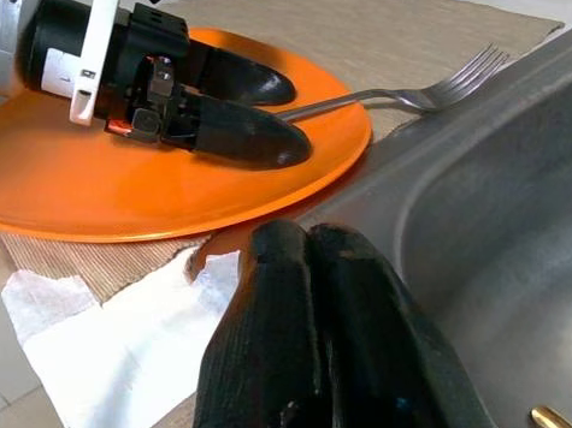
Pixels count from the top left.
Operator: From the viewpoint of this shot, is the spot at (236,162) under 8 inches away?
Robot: No
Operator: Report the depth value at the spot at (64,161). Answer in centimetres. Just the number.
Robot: 26.3
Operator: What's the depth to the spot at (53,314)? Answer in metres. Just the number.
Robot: 0.192
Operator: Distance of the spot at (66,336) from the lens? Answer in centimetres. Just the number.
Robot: 18.4
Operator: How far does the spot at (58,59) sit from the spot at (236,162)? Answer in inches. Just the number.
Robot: 3.9
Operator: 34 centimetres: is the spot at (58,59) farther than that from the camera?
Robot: No
